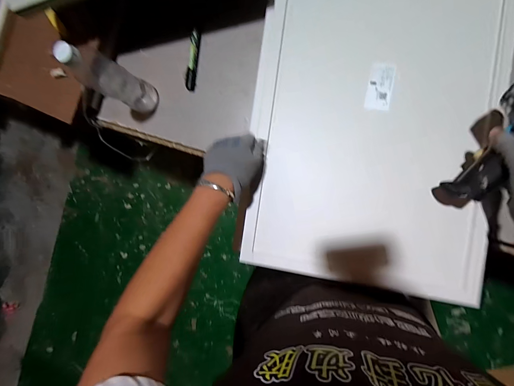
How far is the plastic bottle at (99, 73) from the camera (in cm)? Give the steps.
Opposite edges: (53, 45), (156, 109)
Actual size ≈ 21.8 cm
Size in the image = √((156 − 53)² + (109 − 45)²) = 121 px
Focal length ≈ 270 px
Distance = focal length × actual size / size in the image = 270 × 21.8 / 121 = 48.6 cm
